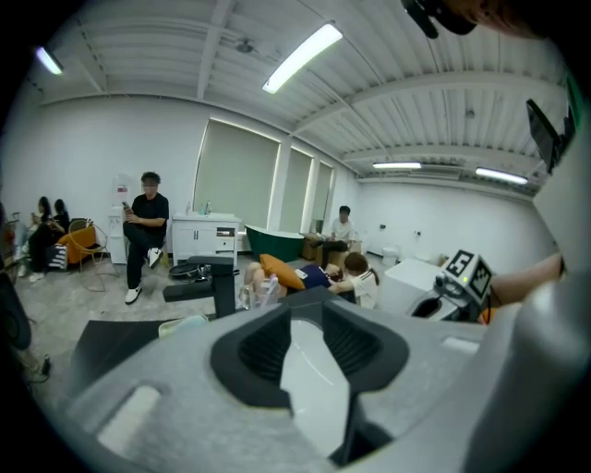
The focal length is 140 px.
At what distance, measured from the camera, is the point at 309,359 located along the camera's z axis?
0.893 feet

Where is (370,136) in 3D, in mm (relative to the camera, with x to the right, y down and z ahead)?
(1415, -2024, 2386)

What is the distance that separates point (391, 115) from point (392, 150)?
3.491 ft

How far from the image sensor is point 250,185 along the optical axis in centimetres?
262.5

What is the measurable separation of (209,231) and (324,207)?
10.210 ft

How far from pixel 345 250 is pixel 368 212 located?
8.736ft

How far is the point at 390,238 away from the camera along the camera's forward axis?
3.949 m

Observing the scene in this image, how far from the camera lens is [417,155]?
2167 mm

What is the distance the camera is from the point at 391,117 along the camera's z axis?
65.66 inches

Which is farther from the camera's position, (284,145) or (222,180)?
(284,145)

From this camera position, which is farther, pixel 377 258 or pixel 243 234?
pixel 377 258

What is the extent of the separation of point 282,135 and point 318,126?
2.603 feet

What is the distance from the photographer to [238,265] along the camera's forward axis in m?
2.199

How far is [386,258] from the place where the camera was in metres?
3.504

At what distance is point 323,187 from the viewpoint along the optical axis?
3852 mm

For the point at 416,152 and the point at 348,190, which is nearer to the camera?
the point at 416,152

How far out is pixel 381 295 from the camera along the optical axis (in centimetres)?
135.6

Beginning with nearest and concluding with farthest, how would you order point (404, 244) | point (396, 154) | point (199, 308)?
point (199, 308)
point (396, 154)
point (404, 244)

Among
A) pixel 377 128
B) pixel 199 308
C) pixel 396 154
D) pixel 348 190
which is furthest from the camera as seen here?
pixel 348 190

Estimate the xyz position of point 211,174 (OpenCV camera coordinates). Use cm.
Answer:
(-162.8, -106.0, 211.7)

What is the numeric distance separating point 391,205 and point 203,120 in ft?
16.758

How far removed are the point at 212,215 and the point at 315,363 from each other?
2.388 metres

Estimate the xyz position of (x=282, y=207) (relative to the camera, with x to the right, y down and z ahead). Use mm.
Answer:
(-470, -606, 3170)
